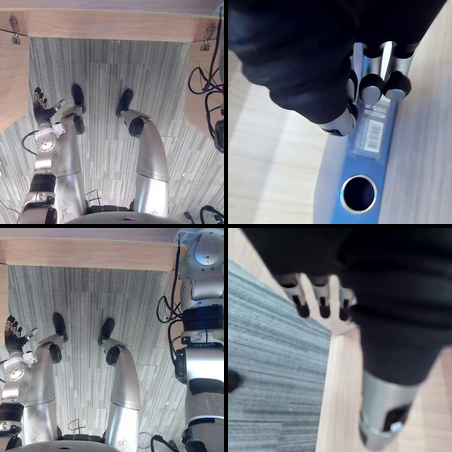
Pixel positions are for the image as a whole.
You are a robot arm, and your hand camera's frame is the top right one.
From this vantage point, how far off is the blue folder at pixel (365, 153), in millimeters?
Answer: Around 124 millimeters.
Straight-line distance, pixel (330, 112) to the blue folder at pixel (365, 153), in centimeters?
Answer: About 7.1 centimeters.
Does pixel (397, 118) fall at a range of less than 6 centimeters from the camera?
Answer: No.
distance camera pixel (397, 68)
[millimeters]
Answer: 111 millimeters from the camera.
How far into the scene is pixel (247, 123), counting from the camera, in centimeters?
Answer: Looks like 29.9 centimeters.
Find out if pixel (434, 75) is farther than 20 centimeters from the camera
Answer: No.
